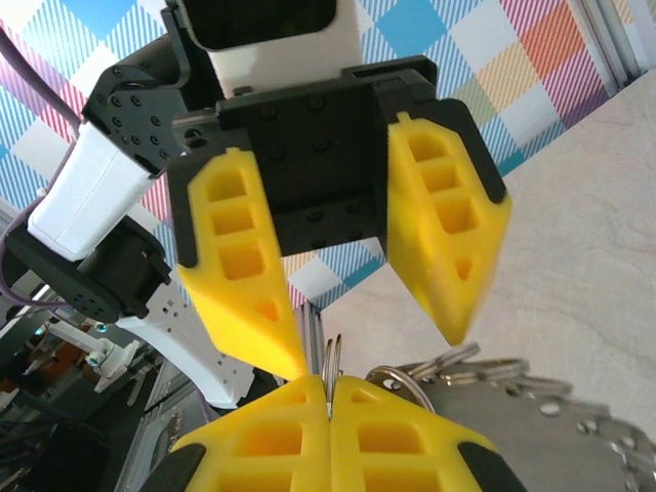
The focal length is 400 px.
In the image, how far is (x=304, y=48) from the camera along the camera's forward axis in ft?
0.443

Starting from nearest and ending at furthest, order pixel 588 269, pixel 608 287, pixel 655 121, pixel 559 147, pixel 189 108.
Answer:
pixel 189 108 < pixel 608 287 < pixel 588 269 < pixel 655 121 < pixel 559 147

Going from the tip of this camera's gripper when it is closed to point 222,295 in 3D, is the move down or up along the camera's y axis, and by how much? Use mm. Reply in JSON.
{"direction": "up", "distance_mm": 23}

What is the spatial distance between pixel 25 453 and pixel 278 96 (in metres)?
3.433

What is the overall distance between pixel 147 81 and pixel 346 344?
0.556 m

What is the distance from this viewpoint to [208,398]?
52.8 cm

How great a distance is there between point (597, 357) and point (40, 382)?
4276mm

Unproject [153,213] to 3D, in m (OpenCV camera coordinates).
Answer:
(-0.324, -0.064, 0.766)

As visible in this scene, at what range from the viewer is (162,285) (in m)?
0.446

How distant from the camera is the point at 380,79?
0.134m

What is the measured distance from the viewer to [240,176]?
117 mm

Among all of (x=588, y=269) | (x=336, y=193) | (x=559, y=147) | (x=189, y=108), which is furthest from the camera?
(x=559, y=147)

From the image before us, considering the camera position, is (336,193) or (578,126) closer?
(336,193)

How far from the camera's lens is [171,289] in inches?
17.93

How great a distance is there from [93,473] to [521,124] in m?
3.326

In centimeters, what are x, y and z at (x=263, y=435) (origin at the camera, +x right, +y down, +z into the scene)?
(-1.1, 3.4, 7.2)

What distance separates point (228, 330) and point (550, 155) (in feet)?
2.343

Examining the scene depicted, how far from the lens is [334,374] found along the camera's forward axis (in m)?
0.090

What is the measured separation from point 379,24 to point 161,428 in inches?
37.78

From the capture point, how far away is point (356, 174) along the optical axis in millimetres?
154

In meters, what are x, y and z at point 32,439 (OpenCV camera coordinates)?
(-1.982, 1.308, 2.720)

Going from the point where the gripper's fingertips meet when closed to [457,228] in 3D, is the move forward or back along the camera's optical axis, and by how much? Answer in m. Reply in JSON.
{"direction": "forward", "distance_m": 0.020}

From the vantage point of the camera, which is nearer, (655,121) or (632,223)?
(632,223)

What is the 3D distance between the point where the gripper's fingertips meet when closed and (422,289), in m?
0.045

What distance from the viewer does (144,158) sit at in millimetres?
255

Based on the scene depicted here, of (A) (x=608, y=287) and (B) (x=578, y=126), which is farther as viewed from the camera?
(B) (x=578, y=126)

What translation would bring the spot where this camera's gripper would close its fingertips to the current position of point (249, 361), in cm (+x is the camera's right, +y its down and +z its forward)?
(-2.1, -0.5, 1.3)
